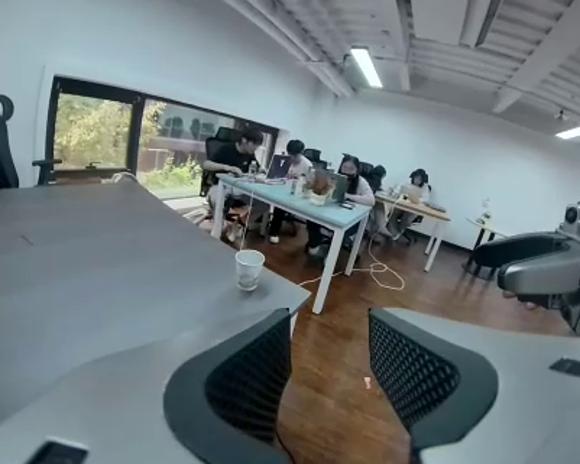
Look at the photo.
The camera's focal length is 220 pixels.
Q1. How far does the point at (x=502, y=307) lie from the point of view of this shot, in meters? No need to be exact.
A1. Close to 1.9 metres.

Q2. For the log: distance between the point at (x=370, y=130) and the cup near (x=249, y=269), in meters? No need to be exact.
A2. approx 4.5 metres

Q3. Determine the distance from the point at (x=502, y=307) to the point at (x=489, y=191). [meters] No need to be exact.
A3. Just about 2.5 metres.

Q4. Between the point at (x=305, y=271) and the cup near (x=249, y=269), which is further from where the shot was taken?
A4. The point at (x=305, y=271) is further away.

